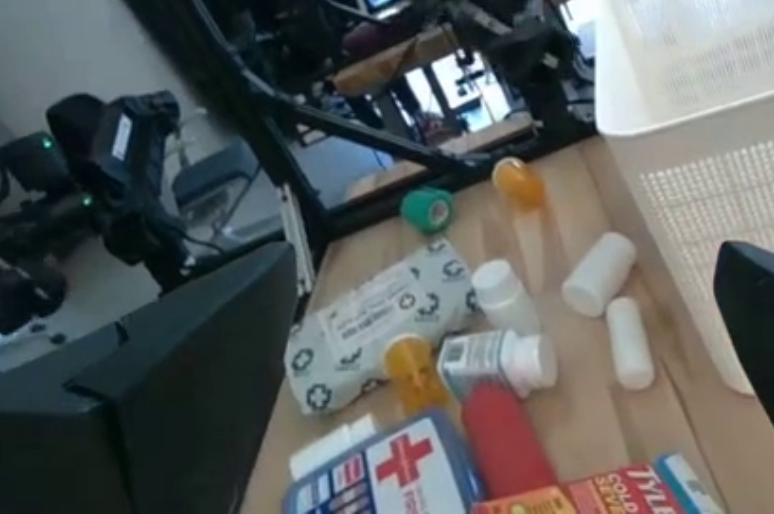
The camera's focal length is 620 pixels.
If the camera panned right, would the white roll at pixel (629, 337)'s distance from the centre of the view grow?
Answer: no
If the image is turned a quarter turn clockwise, does the blue pack end up higher or lower than the white roll?
Answer: higher
Which of the white bottle at pixel (498, 356) or the blue pack sits with a smaller gap to the image's lower border?
Answer: the blue pack
A curtain is raised over the photo from its bottom edge. Which of the blue pack or the white roll gets covered first?
Answer: the blue pack
